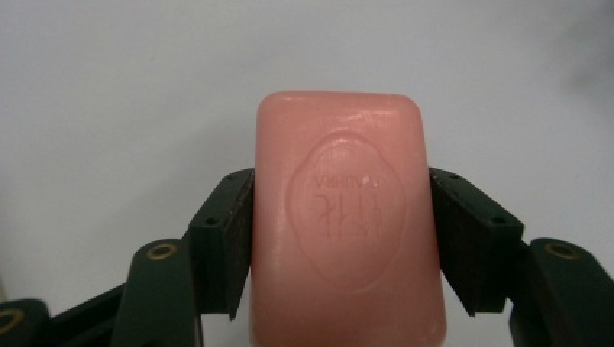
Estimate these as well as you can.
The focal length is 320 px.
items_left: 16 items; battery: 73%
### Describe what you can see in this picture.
A pink bar with an oval emblem stamped on it sits between two dark gripper fingers, against a plain pale background.

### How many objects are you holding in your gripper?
Just one

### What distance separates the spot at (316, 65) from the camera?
around 19.0 cm

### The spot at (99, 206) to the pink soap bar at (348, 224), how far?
around 13.4 cm

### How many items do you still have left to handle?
I have 16 items left to handle.

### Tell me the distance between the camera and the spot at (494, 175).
around 17.0 cm

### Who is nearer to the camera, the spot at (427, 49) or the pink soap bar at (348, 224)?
the pink soap bar at (348, 224)

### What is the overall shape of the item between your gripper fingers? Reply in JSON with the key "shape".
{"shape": "rounded rectangle"}

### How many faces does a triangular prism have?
Five faces

